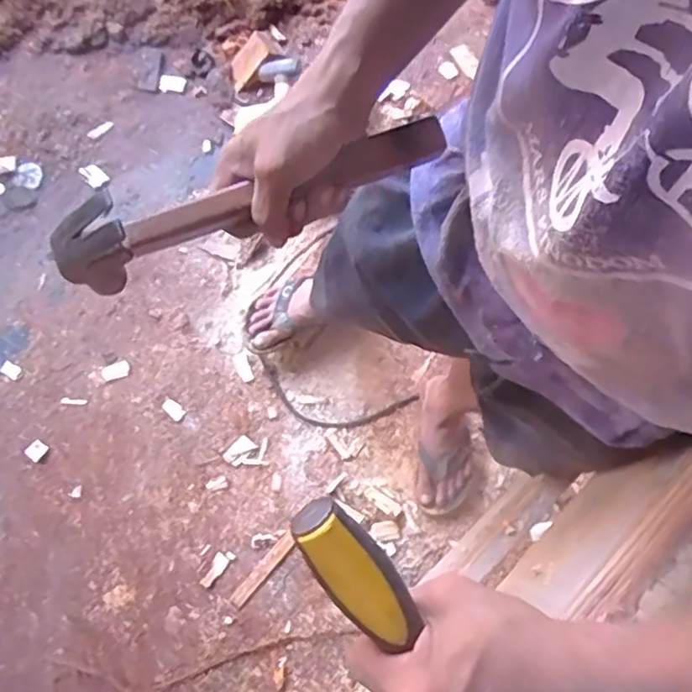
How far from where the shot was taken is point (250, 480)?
1257 mm

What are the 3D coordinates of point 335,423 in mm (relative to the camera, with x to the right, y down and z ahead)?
(-21, 154, 1283)

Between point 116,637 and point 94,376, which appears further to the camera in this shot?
point 94,376

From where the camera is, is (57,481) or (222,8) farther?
(222,8)

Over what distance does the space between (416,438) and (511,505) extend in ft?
0.99

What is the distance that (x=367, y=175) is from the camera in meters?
0.45

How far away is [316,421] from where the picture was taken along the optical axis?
1.28 meters

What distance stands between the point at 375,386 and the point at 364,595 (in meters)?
1.00

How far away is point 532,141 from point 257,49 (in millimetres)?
1287

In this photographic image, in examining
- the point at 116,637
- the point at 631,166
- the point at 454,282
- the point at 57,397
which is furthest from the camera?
the point at 57,397

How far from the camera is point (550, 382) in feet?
1.69

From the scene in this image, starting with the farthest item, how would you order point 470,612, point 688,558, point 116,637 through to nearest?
point 116,637, point 688,558, point 470,612

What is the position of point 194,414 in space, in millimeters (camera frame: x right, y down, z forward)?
(-302, 136, 1286)

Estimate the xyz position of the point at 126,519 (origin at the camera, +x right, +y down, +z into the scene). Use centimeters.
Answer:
(-41.5, 32.8, 122.2)

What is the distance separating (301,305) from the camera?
1219 millimetres

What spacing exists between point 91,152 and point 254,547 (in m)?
0.94

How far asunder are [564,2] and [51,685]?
4.278 feet

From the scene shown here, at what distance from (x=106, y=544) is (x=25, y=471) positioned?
21.8 centimetres

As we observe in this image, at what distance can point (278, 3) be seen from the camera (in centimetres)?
150.6

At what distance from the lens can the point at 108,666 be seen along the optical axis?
45.61 inches

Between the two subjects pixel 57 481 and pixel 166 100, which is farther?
pixel 166 100

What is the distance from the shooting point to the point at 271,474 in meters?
1.26

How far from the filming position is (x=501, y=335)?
0.51 meters
